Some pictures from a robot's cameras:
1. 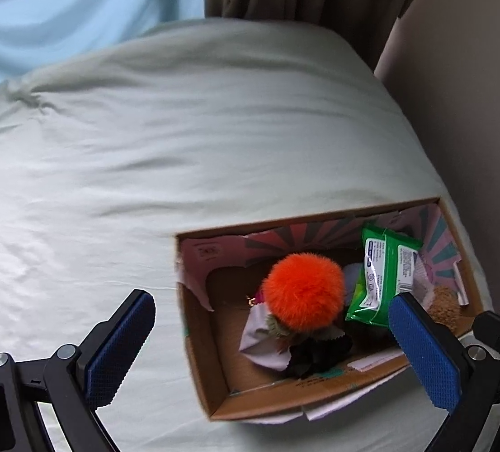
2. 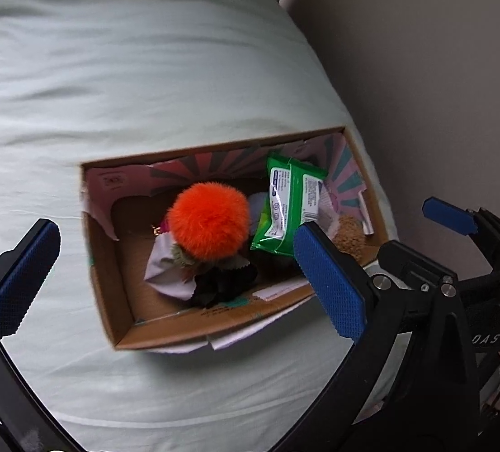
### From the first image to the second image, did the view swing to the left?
no

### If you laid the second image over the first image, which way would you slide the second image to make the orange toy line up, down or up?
down

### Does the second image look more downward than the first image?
yes

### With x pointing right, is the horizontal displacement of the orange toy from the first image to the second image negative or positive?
negative

